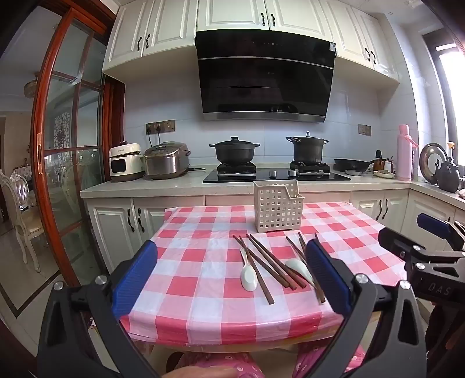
**Question:** Which side of centre would the rice cooker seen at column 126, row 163 appear on in a copy of this photo wrongly mirrored left-to-right once, left or right?
**Answer:** right

**Question:** With sorted(objs, key=lambda o: o.x), would the rice cooker appear after or before a detection at the image's centre column?
**Answer:** before

